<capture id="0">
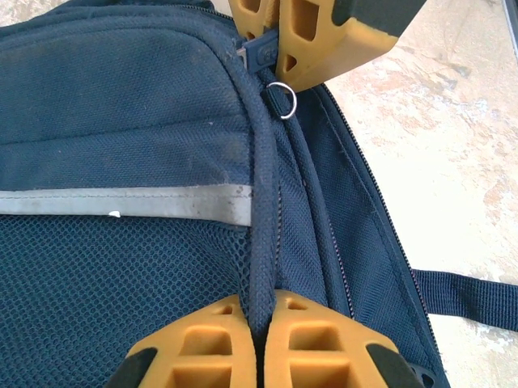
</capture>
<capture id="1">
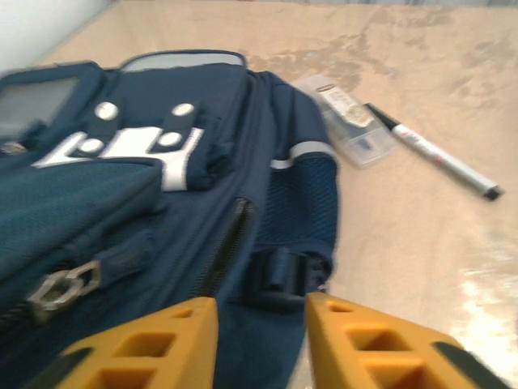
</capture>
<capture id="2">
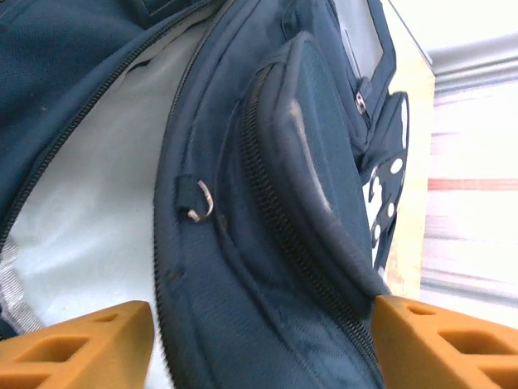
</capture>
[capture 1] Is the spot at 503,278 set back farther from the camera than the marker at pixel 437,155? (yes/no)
no

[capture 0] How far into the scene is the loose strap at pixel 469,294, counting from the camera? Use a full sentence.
The image puts the loose strap at pixel 469,294 at a depth of 6.8 in.

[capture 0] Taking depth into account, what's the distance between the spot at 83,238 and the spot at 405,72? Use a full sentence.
From the spot at 83,238 to the spot at 405,72 it is 9.0 in.

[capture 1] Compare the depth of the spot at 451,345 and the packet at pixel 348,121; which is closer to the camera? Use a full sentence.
Between the spot at 451,345 and the packet at pixel 348,121, the one that comes first in depth is the spot at 451,345.

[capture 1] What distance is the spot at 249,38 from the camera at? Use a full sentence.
The spot at 249,38 sits 17.6 in from the camera.

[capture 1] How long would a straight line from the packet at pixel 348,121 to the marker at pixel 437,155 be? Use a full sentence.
The Euclidean distance from the packet at pixel 348,121 to the marker at pixel 437,155 measures 3.2 in.

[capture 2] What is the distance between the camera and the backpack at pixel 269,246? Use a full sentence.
The depth of the backpack at pixel 269,246 is 3.9 in.

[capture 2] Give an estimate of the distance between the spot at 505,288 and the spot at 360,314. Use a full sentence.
The distance separating the spot at 505,288 and the spot at 360,314 is roughly 26.7 in.

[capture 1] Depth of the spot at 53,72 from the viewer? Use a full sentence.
In camera coordinates, the spot at 53,72 has a depth of 11.6 in.

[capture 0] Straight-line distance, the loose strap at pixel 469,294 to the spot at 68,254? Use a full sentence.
In the real scene, the loose strap at pixel 469,294 and the spot at 68,254 are separated by 7.8 in, point to point.

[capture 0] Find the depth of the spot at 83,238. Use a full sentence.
The depth of the spot at 83,238 is 4.8 in.

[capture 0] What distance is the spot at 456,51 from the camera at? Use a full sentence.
The depth of the spot at 456,51 is 9.1 in.

